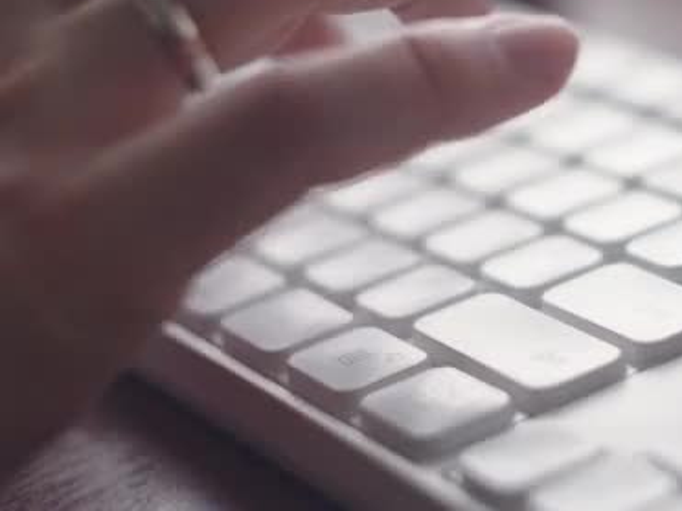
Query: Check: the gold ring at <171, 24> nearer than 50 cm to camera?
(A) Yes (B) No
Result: A
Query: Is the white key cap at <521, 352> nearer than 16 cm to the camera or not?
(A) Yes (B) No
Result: B
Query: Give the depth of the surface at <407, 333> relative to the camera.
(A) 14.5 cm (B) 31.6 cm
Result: B
